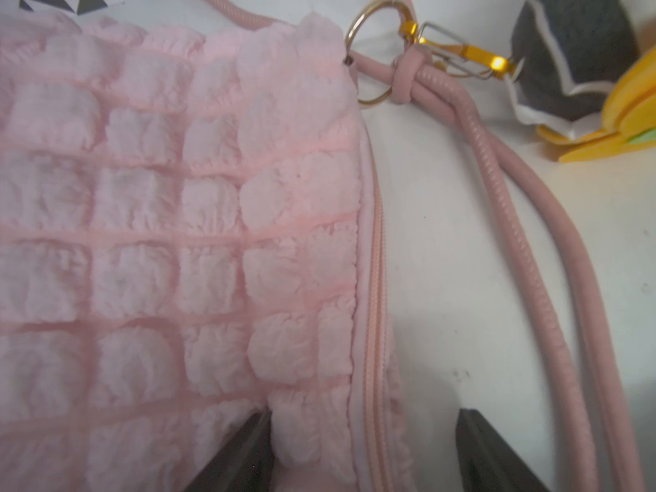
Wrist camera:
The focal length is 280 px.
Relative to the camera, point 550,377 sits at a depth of 9.0 cm.
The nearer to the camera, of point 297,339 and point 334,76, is point 297,339.
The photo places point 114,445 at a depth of 8.4 cm.
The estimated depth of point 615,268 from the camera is 9.6 cm.
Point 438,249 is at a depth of 10.6 cm.
